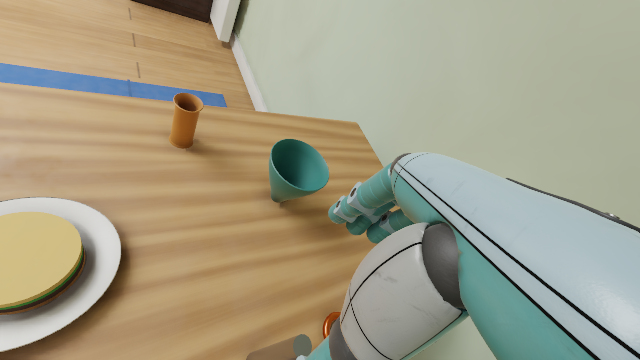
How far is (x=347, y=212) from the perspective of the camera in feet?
0.67

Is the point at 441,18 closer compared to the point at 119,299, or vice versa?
the point at 119,299

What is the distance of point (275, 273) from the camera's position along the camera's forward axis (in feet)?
1.53

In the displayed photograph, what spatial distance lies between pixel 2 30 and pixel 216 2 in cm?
118.5

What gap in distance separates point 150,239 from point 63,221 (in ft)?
0.34

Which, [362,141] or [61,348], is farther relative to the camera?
[362,141]

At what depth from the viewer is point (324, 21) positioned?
4.014ft

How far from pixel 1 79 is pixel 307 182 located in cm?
147.4

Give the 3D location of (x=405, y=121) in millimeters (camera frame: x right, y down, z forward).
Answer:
(299, -204, 919)

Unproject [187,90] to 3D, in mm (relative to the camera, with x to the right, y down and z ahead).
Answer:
(-794, -536, 1575)

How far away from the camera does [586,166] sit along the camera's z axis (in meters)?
0.57

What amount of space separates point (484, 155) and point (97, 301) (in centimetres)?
86.7

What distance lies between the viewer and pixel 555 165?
0.61m

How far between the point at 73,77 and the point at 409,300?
176.7 centimetres

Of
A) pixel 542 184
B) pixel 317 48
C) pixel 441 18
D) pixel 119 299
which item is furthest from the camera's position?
pixel 317 48

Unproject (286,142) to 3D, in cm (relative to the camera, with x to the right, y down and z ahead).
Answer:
(-6.4, -7.2, 50.6)

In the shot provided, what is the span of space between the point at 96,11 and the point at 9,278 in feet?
6.61

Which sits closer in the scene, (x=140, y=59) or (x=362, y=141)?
(x=362, y=141)

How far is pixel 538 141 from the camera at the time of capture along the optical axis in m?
0.64

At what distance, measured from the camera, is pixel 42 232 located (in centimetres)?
30.6

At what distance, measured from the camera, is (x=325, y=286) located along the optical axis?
0.50m

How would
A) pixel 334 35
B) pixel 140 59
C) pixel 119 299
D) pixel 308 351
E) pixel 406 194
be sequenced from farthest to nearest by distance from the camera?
1. pixel 140 59
2. pixel 334 35
3. pixel 119 299
4. pixel 308 351
5. pixel 406 194

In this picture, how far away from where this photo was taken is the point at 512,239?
63 millimetres
